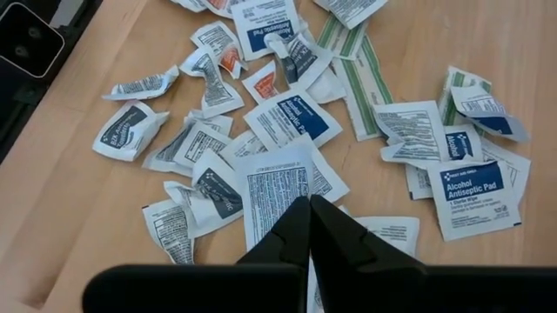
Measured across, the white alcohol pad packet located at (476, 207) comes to 49mm.
